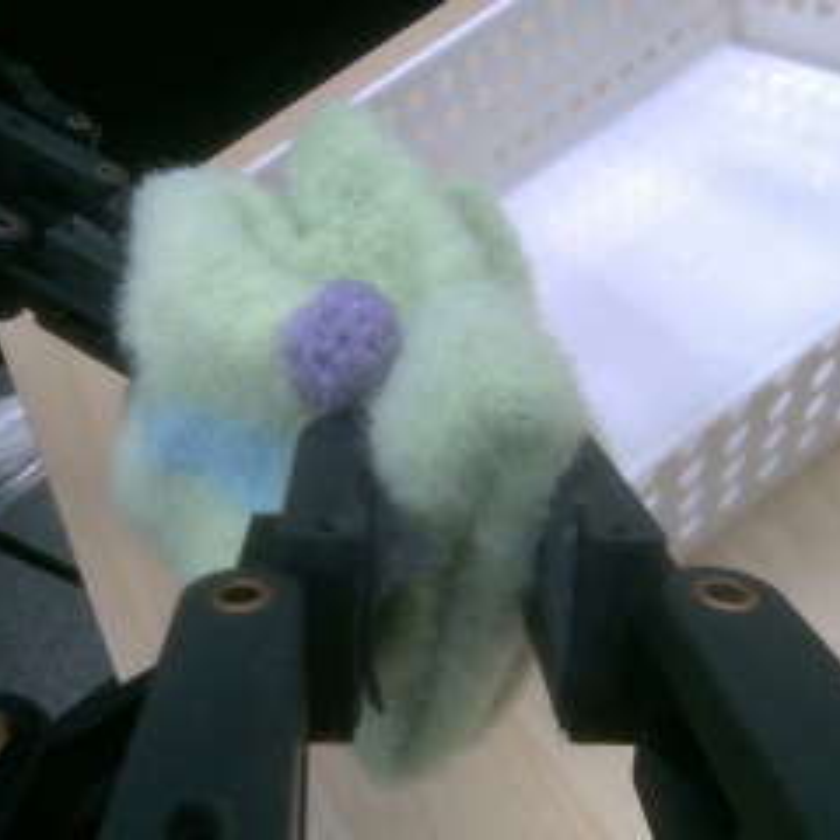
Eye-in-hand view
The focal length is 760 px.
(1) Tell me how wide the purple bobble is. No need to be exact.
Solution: 15 millimetres
